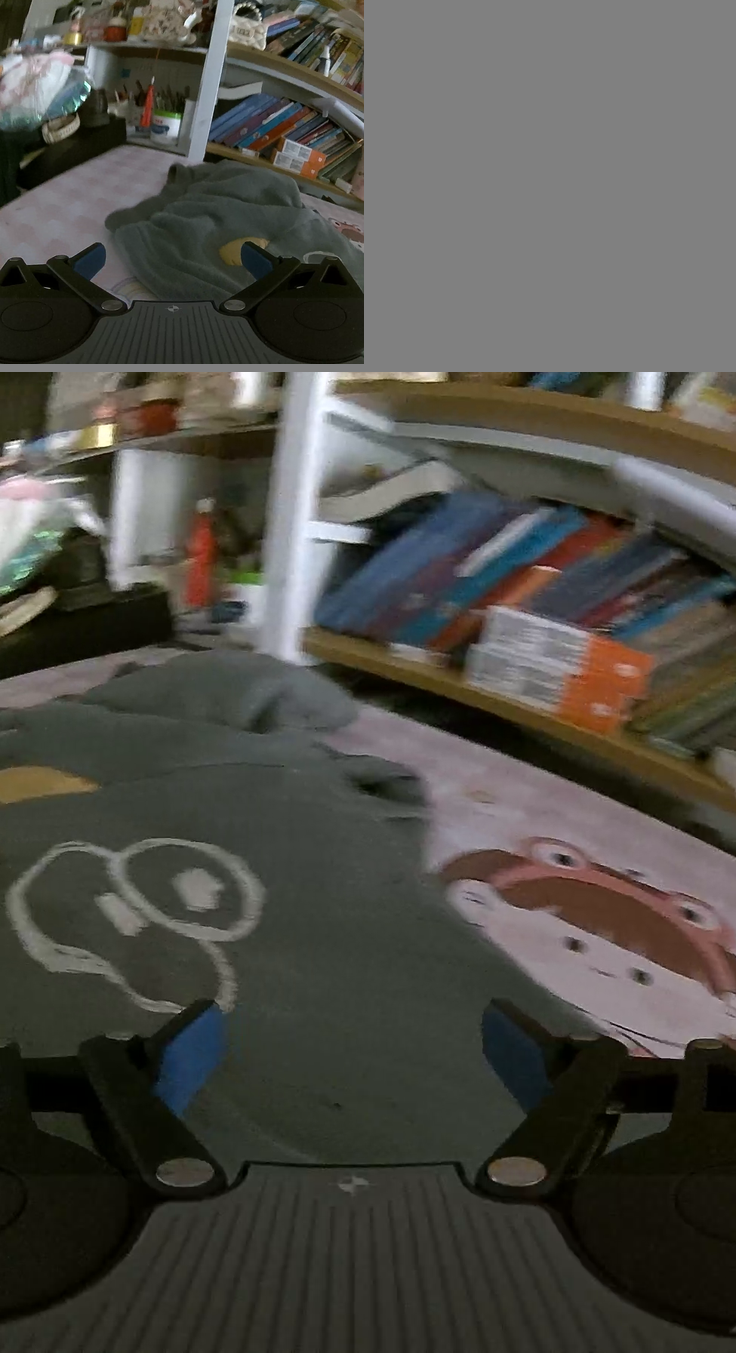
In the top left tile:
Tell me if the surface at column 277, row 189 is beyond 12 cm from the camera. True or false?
true

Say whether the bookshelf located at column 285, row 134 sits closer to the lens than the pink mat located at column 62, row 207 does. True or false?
false

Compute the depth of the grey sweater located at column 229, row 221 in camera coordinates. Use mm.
237 mm

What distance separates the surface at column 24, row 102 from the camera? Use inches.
11.7 in

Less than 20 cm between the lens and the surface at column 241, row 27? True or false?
false

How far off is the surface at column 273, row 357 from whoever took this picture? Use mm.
32 mm

